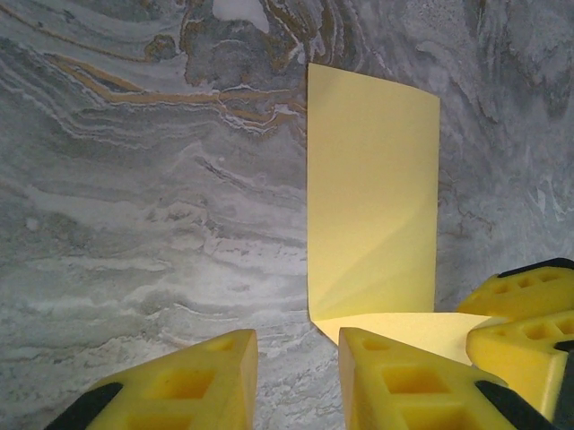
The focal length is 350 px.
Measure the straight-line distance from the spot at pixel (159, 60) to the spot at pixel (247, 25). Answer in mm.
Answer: It's about 34 millimeters.
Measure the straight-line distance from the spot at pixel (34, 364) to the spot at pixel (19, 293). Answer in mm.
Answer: It's about 18 millimeters.
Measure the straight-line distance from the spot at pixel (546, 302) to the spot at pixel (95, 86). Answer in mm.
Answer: It's about 206 millimeters.
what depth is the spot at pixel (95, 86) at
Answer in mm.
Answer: It's 88 millimeters away.
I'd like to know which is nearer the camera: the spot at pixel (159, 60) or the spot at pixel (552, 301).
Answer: The spot at pixel (159, 60) is nearer the lens.
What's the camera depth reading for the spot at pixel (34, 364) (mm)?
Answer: The camera is 83 millimeters from the spot at pixel (34, 364).
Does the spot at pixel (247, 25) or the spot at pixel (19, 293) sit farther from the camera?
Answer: The spot at pixel (247, 25) is further away.
